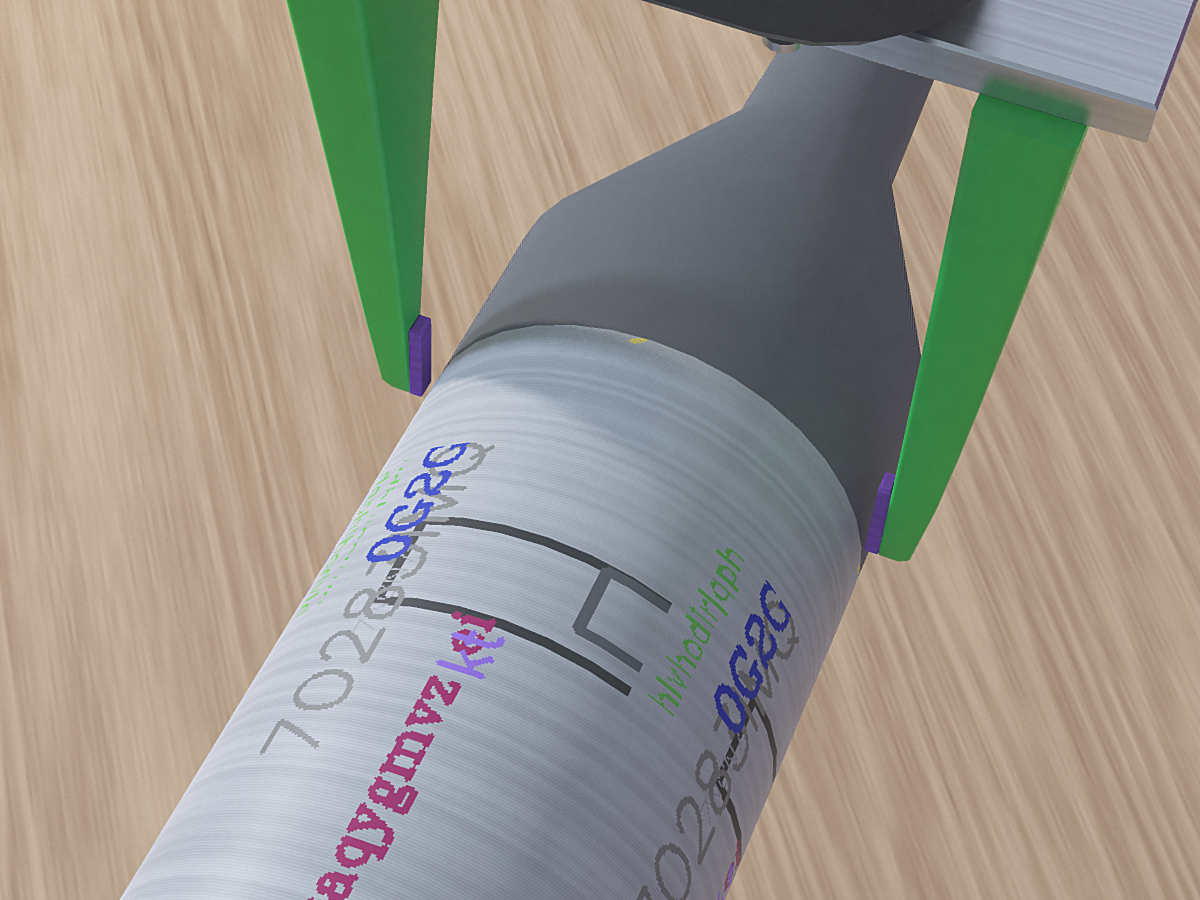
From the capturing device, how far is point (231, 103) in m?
0.614

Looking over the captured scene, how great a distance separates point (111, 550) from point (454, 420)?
0.209 meters

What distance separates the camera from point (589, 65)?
0.627m

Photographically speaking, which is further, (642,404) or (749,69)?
(749,69)

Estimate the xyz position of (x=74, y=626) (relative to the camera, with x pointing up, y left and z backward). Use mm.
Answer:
(-40, 119, -519)

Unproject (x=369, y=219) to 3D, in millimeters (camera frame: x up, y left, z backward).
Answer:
(34, 34, -341)

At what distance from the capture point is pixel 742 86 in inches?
24.58

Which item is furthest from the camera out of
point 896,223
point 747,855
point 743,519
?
point 747,855

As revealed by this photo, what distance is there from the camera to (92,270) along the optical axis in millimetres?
579

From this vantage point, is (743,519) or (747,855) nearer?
(743,519)

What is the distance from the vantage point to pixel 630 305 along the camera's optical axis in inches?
13.83

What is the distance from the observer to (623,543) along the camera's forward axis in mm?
323

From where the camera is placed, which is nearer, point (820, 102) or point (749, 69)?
point (820, 102)

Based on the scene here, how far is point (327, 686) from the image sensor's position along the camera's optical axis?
12.19 inches

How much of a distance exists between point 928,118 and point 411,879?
1.246ft

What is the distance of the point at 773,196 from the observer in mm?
370

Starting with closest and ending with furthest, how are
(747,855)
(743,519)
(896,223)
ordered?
(743,519) < (896,223) < (747,855)

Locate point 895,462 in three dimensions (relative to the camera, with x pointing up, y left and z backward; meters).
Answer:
(-0.002, -0.048, -0.373)

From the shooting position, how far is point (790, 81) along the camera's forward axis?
1.382ft

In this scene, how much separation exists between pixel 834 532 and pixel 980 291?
64 mm

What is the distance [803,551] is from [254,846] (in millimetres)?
97

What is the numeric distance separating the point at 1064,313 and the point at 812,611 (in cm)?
25.9

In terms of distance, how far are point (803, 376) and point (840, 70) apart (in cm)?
9.2
